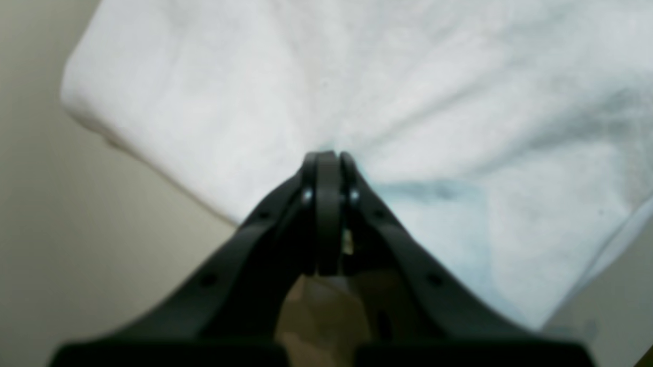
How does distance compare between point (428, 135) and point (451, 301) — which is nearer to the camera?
point (451, 301)

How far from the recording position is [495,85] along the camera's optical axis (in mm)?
133

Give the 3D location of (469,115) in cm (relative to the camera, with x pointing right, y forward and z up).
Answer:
(6.6, 13.4, 3.1)

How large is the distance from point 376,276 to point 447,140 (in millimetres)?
80

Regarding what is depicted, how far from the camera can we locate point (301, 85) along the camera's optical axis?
139 mm

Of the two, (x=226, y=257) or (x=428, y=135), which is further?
(x=428, y=135)

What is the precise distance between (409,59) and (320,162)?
68mm

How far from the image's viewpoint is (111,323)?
17.4 centimetres

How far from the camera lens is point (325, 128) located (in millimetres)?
137

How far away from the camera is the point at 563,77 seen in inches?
5.08

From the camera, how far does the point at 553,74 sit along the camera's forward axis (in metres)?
0.130

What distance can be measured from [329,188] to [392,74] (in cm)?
6.9

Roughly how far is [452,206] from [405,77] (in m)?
0.064

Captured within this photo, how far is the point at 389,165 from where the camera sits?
0.136 metres

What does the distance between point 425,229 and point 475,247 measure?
2.4cm

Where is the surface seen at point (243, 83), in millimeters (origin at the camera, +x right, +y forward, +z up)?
(-40, 141, 49)

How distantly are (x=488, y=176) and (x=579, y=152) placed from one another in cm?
4.3

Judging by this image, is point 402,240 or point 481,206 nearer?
point 402,240

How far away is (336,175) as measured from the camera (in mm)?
103

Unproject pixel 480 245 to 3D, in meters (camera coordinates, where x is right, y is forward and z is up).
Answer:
(0.072, 0.134, -0.029)

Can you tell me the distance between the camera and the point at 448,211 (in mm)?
136
